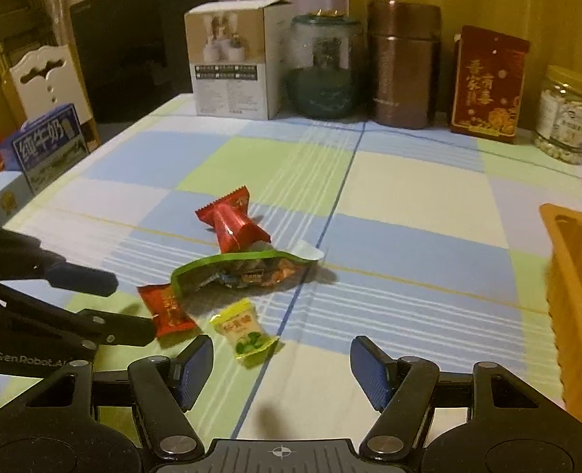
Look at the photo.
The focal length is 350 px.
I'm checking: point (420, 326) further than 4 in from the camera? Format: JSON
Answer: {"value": true}
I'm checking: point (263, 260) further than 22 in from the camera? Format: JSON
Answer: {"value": false}
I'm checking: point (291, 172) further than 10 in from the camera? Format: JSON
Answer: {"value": true}
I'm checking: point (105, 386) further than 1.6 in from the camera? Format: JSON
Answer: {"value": true}
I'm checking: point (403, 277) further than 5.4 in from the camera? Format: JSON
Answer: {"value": true}
